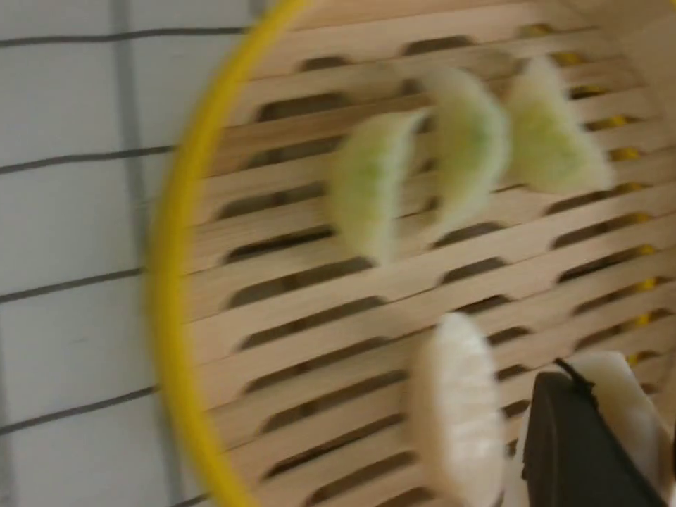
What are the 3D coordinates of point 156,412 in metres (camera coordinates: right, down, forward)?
(-0.062, 0.055, 0.224)

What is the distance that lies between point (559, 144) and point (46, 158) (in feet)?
0.628

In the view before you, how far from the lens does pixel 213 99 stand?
0.199 m

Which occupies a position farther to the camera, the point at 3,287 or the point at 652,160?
the point at 652,160

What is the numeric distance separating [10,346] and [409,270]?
0.137 meters

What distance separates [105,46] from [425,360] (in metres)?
0.157

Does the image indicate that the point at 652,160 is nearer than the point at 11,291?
No

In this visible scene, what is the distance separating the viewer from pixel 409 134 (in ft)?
0.771

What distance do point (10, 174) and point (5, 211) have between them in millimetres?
12

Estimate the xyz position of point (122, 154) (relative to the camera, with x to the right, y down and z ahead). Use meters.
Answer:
(-0.073, -0.034, 0.224)

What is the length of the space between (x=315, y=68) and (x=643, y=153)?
0.143m

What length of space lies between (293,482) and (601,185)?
173mm

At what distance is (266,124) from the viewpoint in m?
0.228

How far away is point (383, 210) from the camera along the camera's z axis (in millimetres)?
223

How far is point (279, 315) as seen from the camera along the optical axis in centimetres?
22.1

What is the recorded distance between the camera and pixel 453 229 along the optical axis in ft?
0.815

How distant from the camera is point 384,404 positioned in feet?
0.760

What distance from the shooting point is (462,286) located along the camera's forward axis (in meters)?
0.249

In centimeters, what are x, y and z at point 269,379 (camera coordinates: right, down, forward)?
(-2.3, 4.3, 21.8)

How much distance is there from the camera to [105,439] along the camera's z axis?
219 millimetres
